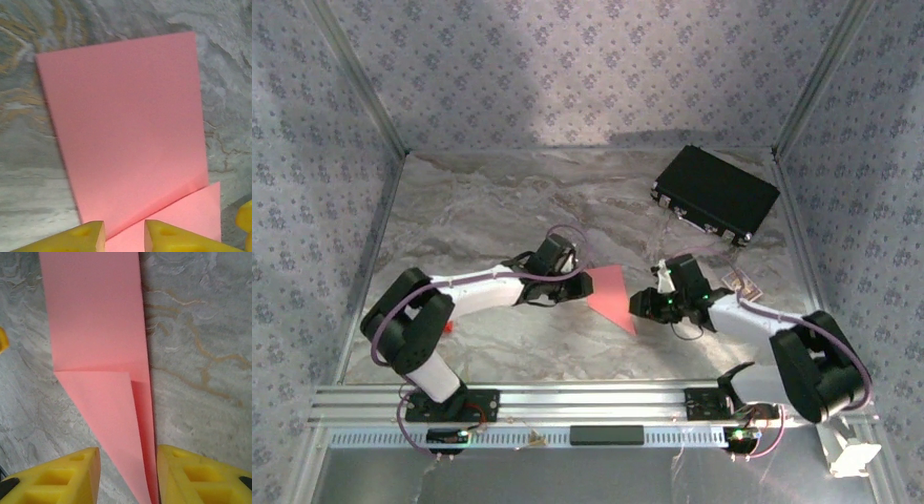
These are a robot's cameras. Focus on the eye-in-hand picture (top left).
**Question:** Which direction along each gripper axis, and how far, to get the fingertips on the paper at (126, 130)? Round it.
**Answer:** 0 inches to the right, 1 inch up, 2 inches forward

